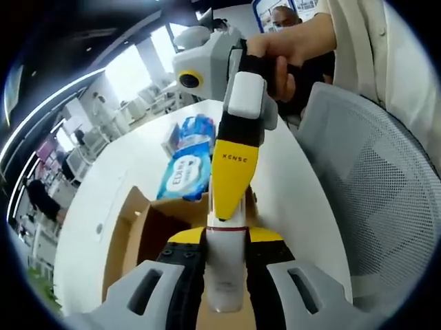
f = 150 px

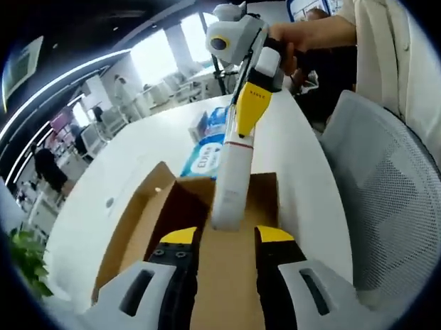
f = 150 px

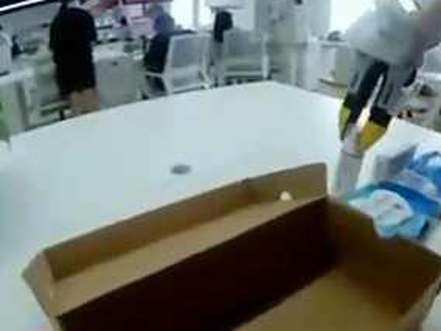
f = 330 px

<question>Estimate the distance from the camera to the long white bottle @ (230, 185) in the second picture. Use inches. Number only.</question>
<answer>5.1</answer>
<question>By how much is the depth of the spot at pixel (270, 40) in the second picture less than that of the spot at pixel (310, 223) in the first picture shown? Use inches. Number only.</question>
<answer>2.6</answer>
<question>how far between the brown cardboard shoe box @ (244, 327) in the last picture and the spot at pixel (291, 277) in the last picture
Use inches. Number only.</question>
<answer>3.1</answer>
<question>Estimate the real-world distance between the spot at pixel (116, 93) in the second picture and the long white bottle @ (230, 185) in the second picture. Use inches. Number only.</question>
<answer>148.3</answer>
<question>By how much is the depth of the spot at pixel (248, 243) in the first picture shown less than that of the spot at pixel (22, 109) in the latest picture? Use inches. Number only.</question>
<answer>100.2</answer>
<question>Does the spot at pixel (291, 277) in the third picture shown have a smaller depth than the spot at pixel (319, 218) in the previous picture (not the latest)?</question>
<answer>Nope.</answer>
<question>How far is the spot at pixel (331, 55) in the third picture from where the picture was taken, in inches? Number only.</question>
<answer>182.1</answer>
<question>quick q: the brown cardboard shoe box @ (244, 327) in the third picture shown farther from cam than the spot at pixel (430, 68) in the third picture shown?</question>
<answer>Nope.</answer>
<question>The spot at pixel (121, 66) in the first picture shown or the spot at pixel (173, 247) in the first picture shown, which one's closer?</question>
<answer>spot at pixel (173, 247) in the first picture shown</answer>
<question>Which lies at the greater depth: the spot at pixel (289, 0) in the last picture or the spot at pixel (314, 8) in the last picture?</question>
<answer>spot at pixel (314, 8) in the last picture</answer>
